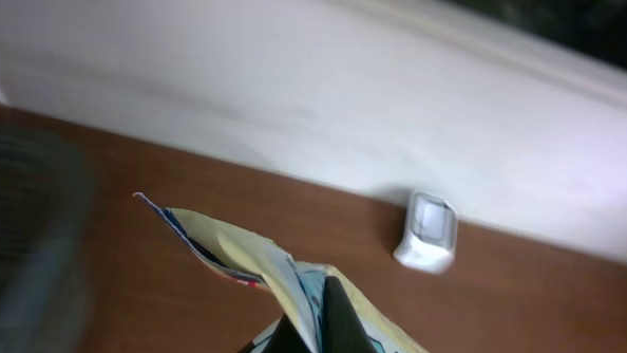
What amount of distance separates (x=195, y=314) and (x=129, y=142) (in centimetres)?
34.5

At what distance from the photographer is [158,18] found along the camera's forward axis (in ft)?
1.53

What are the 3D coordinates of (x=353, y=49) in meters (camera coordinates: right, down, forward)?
(0.055, -0.176, 0.471)

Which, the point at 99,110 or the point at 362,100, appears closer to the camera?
the point at 362,100

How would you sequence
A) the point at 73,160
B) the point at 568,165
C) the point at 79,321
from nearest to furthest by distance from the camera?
1. the point at 73,160
2. the point at 79,321
3. the point at 568,165

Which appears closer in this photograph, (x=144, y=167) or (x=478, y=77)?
(x=478, y=77)

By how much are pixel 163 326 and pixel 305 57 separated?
43.1 cm

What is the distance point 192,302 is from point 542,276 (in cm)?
72.8

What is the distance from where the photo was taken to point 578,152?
1.897 ft

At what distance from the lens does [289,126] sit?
23.41 inches

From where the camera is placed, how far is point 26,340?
238mm

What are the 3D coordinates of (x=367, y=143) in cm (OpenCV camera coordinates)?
(9.7, -5.9, 60.9)

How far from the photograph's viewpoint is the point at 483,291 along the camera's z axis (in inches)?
26.65

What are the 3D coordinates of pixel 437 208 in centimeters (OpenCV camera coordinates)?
(23.8, 6.2, 65.1)

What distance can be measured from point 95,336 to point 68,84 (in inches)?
15.60

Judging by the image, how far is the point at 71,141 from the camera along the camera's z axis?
615 millimetres

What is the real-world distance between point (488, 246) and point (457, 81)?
429 millimetres

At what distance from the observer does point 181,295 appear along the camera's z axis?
1.704 feet

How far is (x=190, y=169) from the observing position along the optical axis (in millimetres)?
649

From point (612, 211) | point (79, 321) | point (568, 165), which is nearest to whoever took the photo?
point (79, 321)

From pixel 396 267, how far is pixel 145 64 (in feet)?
1.82

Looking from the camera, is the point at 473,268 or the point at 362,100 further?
the point at 473,268

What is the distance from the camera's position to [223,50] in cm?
49.3
